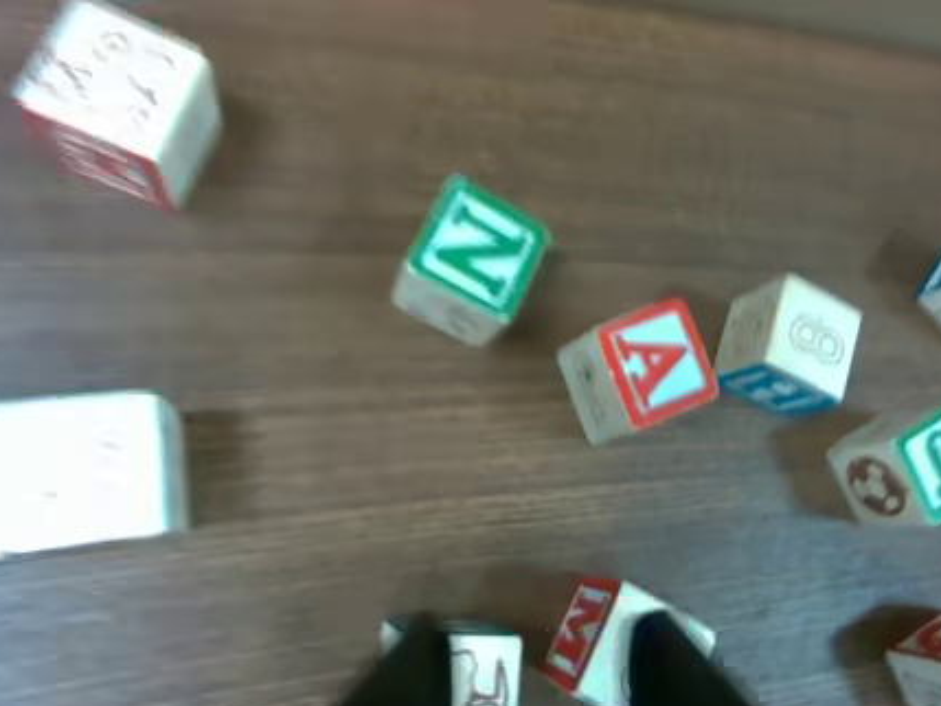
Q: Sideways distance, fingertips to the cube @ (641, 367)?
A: right: 2.4 centimeters
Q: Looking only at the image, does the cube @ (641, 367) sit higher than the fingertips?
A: yes
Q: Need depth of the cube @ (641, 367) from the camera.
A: 18.8 centimeters
